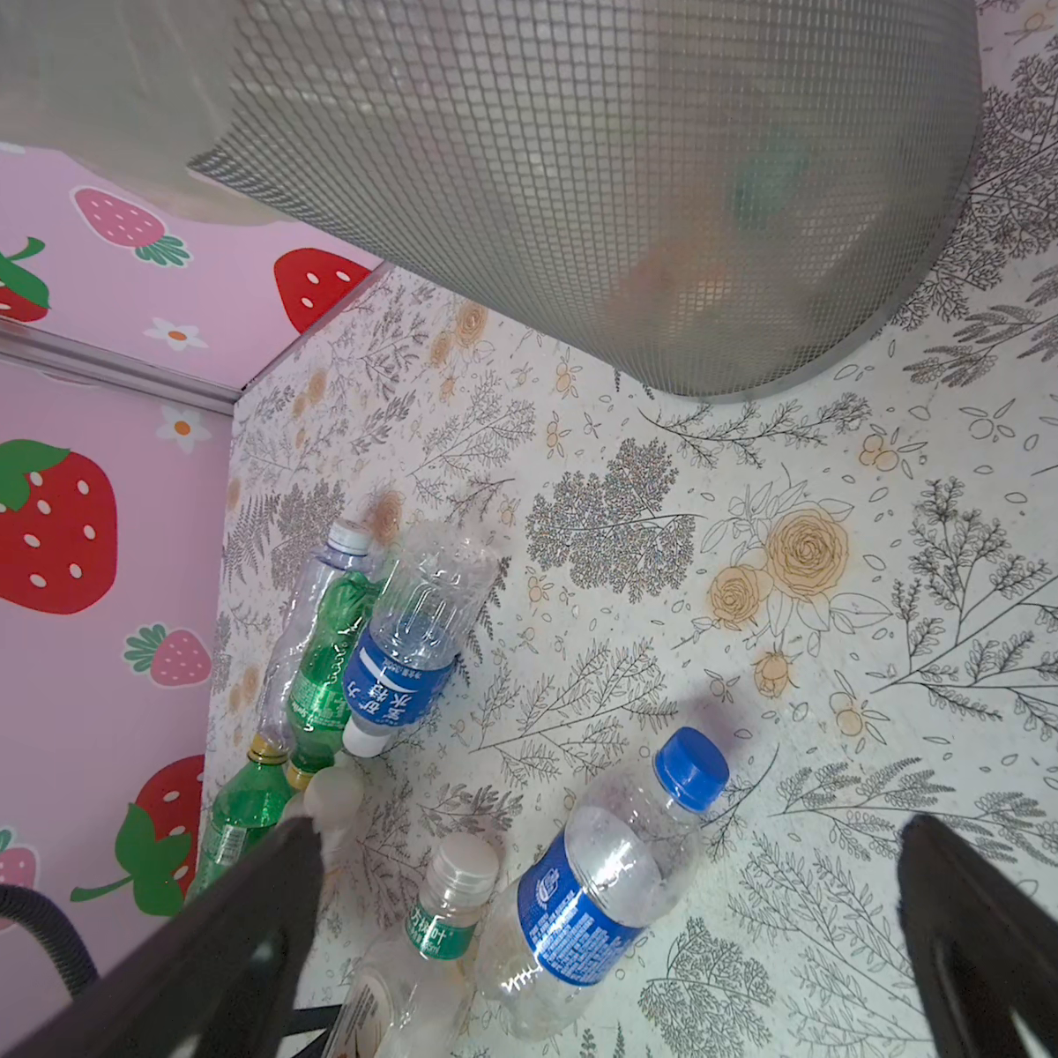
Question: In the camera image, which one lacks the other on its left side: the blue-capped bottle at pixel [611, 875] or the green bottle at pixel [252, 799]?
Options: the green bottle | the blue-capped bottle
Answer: the green bottle

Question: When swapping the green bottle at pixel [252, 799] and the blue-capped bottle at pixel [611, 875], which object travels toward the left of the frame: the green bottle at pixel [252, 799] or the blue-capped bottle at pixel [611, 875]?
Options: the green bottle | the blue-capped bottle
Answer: the blue-capped bottle

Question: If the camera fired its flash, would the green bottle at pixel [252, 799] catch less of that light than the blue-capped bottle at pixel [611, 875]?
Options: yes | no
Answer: yes

